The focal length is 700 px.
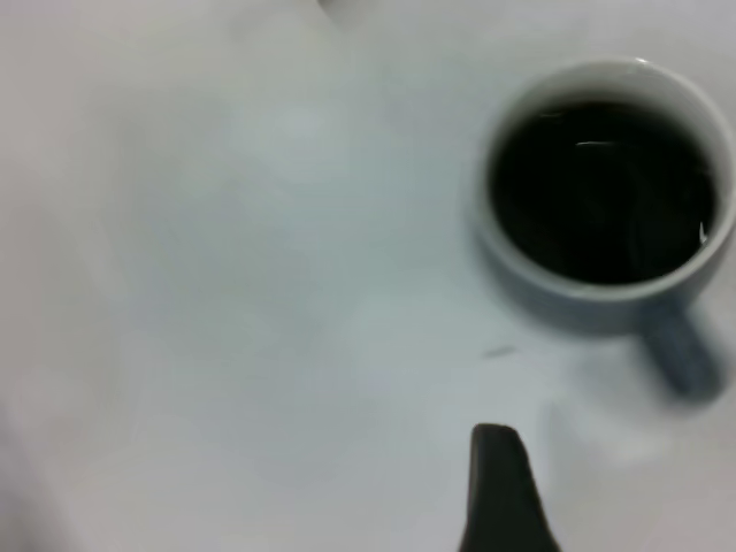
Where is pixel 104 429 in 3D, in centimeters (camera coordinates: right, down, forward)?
(-13.6, 7.8, 37.1)

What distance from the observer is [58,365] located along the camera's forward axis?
15.12 inches

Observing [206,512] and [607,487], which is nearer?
[607,487]

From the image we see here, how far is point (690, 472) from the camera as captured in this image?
29.9cm

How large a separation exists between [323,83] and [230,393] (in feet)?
0.556

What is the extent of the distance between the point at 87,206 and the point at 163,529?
180 mm

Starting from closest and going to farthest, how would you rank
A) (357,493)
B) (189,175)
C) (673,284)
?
(673,284) → (357,493) → (189,175)

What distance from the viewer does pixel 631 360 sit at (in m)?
0.310

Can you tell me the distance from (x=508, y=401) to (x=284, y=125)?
183 mm

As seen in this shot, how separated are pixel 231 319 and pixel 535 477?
167mm

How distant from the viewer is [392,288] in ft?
1.122

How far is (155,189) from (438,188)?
156mm

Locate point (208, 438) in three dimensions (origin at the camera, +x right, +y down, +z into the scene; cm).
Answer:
(-7.7, 8.0, 35.6)

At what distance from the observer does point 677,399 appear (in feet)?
0.996

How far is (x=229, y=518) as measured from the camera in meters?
0.351

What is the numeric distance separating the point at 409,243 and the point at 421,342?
4.9 centimetres

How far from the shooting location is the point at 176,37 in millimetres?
398

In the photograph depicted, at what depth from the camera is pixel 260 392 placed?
1.158 feet

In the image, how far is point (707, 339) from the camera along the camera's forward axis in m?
0.303

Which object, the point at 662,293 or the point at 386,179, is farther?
the point at 386,179

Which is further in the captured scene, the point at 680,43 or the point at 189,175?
the point at 189,175

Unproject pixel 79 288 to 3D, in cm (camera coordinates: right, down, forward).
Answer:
(-15.5, 0.3, 38.8)

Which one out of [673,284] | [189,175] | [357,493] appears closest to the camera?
[673,284]
